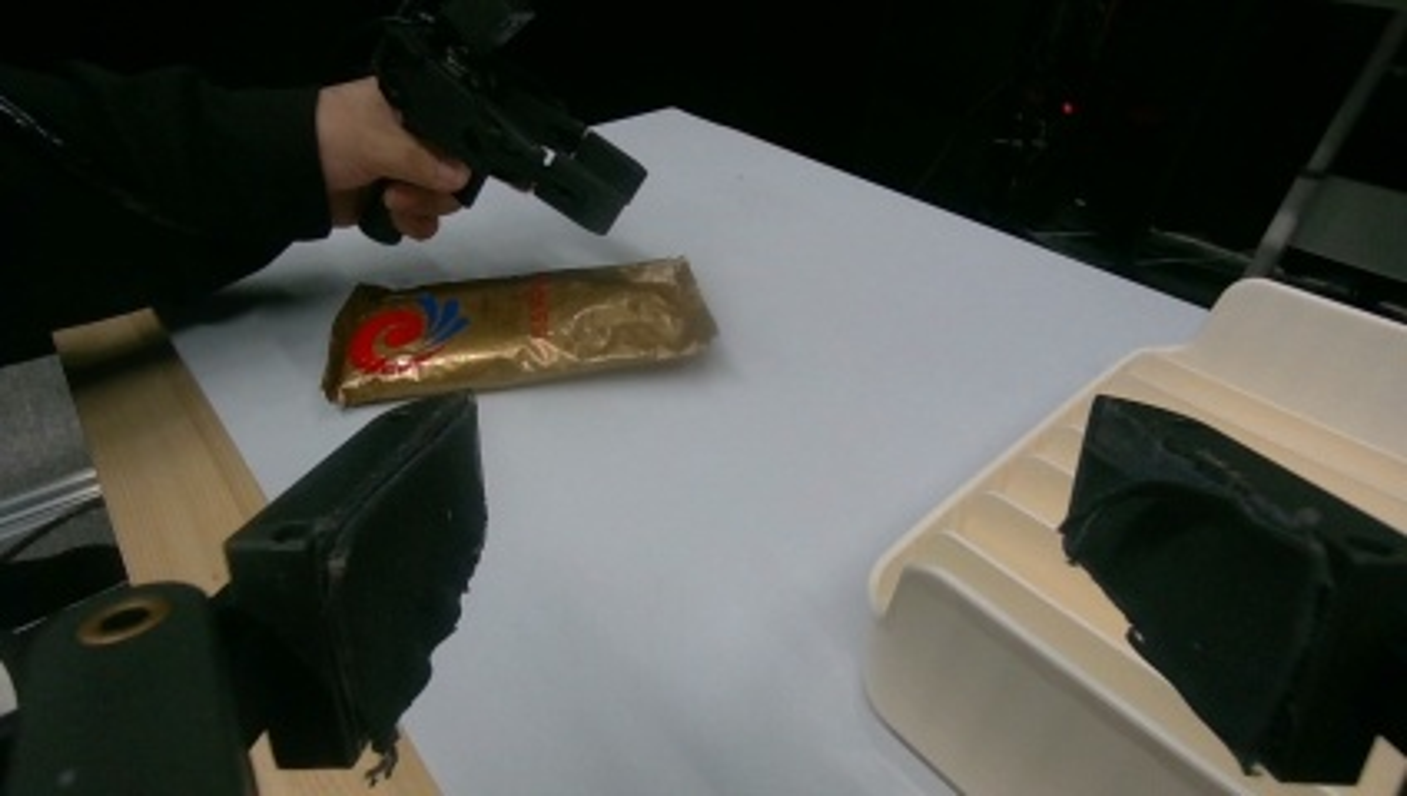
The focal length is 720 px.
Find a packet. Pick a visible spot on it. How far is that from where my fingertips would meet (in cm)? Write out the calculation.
Where the fingertips would meet: pixel (759, 439), depth ≈ 11.2 cm
Packet: pixel (499, 333), depth ≈ 36.6 cm
Ahead = object depth - fingertip depth = 36.6 - 11.2 = 25.4 cm
Right of the fingertips ≈ -11.2 cm
Down from the fingertips ≈ -3.9 cm
Total distance = √(ahead² + right² + down²) = √(25.4² + (-11.2)² + (-3.9)²) = 28.0 cm
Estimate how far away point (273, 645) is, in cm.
6.3
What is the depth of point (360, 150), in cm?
35.8
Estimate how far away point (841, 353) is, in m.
0.406
